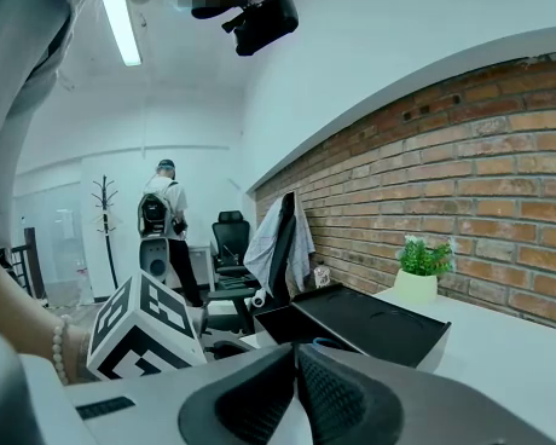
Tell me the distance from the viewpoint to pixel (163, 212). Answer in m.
Around 1.62 meters
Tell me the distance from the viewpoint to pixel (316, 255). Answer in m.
Around 1.20 meters
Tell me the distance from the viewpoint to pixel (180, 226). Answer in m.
Around 1.77 meters
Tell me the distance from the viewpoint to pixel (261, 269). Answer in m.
Around 1.23 meters
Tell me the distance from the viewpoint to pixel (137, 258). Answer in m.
Around 2.15 meters
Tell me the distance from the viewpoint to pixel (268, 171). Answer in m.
Around 1.64 meters
